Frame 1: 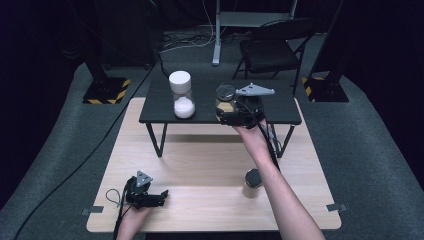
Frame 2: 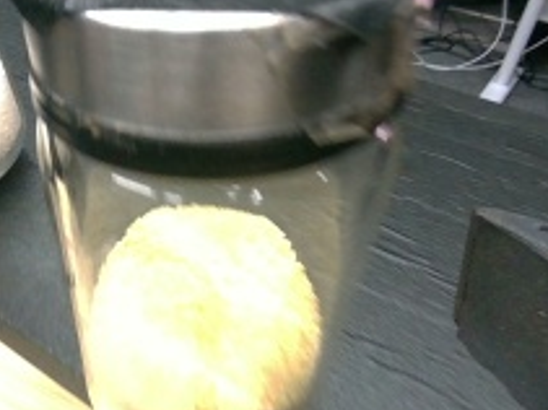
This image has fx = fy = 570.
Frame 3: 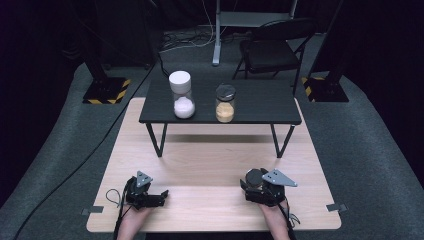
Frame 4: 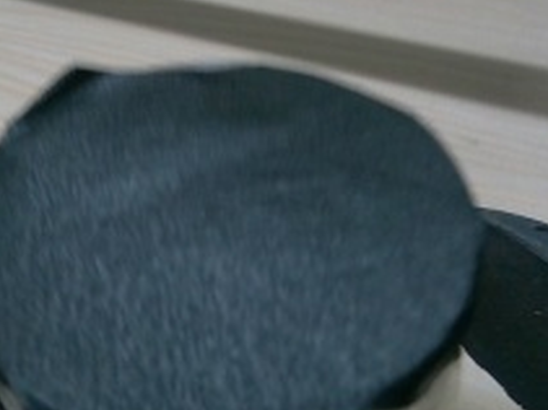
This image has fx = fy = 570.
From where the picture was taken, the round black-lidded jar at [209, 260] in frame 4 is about 5.3 centimeters away.
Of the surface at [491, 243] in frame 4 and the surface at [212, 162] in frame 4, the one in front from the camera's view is the surface at [212, 162] in frame 4.
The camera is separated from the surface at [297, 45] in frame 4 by 29.7 centimeters.
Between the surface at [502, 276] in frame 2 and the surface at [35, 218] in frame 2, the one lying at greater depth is the surface at [35, 218] in frame 2.
